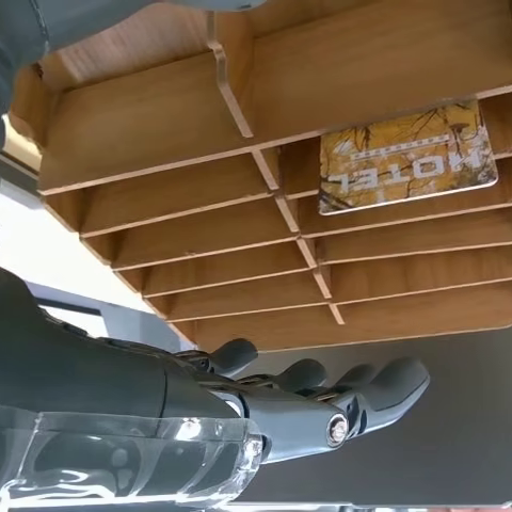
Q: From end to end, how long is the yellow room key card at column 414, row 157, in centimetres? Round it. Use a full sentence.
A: In real life, the yellow room key card at column 414, row 157 is about 5 cm long.
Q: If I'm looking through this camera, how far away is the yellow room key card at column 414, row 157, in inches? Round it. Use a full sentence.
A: The distance between the lens and the yellow room key card at column 414, row 157 is 6 in.
